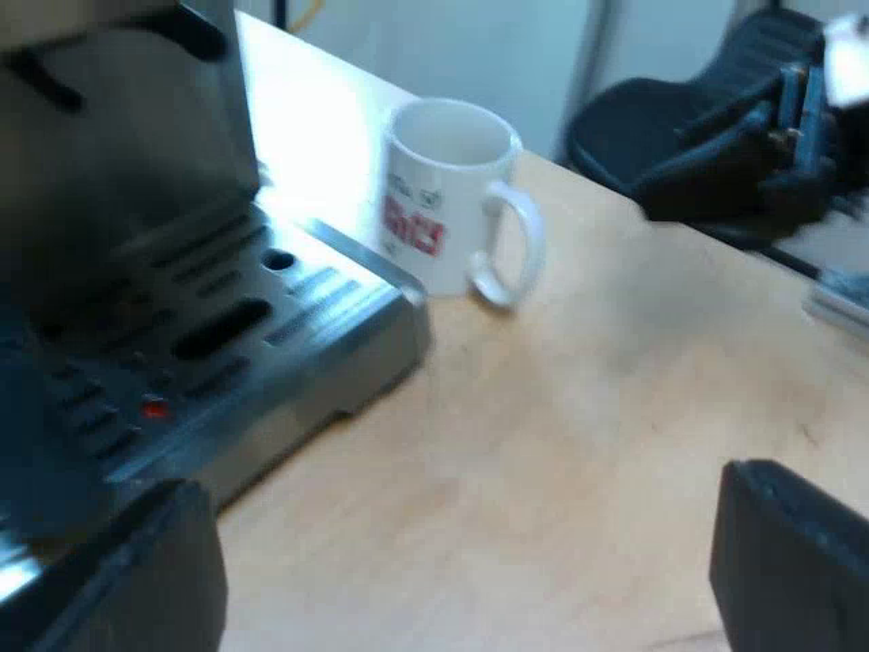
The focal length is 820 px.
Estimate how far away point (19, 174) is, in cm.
34.9
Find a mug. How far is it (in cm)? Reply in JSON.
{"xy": [451, 150], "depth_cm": 53.3}
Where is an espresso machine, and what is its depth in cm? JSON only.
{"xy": [177, 315], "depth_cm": 39.3}
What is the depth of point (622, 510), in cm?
41.9
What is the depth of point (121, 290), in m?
0.399
